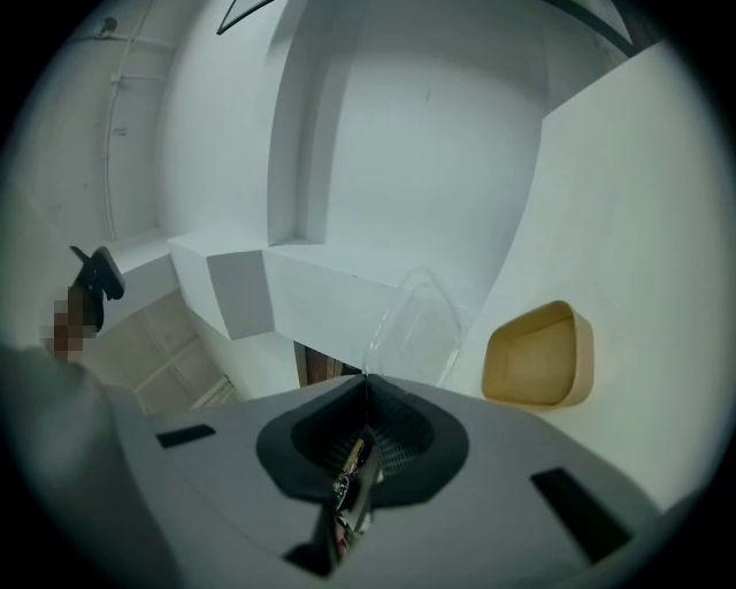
depth from camera for the spot at pixel [245, 295]
[a] 60.4 cm
[b] 39.3 cm
a
Need to know the nearer one: the spot at pixel [282, 191] or the spot at pixel [467, 306].
[a] the spot at pixel [467, 306]
[b] the spot at pixel [282, 191]
a
Calculate the distance from the spot at pixel [245, 295] to the spot at pixel [234, 173].
[a] 72.9 cm
[b] 21.6 cm
[c] 48.6 cm
[d] 32.4 cm
c
Is the spot at pixel [330, 234] less than 100 cm from the camera?
[a] No
[b] Yes
b
Give the depth of the spot at pixel [244, 162] relative to the camera.
[a] 23.4 cm
[b] 46.3 cm
[c] 5.9 cm
[d] 11.8 cm
b
For this image, determine the depth of the spot at pixel [234, 173].
[a] 94.9 cm
[b] 49.4 cm
[c] 25.7 cm
b
Let me know the depth of the spot at pixel [238, 184].
[a] 50.8 cm
[b] 30.9 cm
[c] 137.7 cm
[d] 83.7 cm
a
